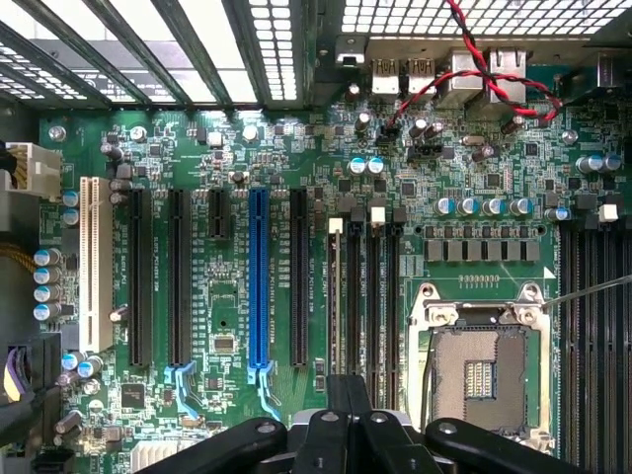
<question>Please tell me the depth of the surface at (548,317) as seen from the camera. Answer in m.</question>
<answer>0.206 meters</answer>
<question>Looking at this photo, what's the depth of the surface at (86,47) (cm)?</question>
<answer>14.1 centimeters</answer>
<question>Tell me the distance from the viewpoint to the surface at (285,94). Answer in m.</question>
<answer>0.185 meters</answer>
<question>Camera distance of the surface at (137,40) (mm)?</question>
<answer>136 millimeters</answer>
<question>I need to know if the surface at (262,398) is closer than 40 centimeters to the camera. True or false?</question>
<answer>true</answer>
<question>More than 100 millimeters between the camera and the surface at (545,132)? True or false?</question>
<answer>true</answer>
